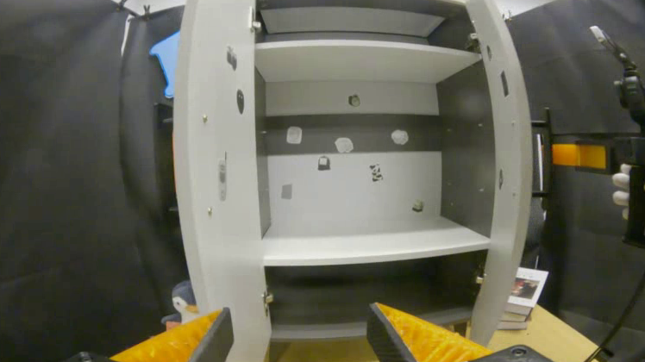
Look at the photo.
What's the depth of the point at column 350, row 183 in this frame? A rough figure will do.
About 73 cm.
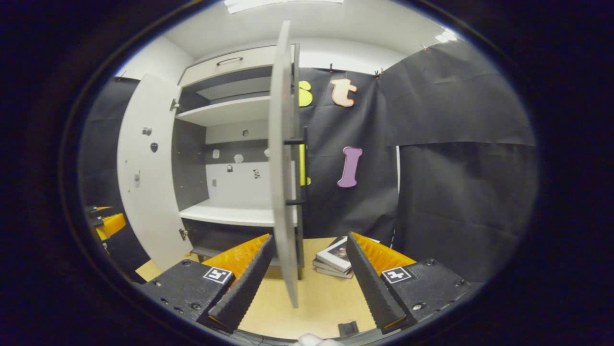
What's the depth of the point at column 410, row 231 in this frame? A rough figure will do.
About 74 cm.
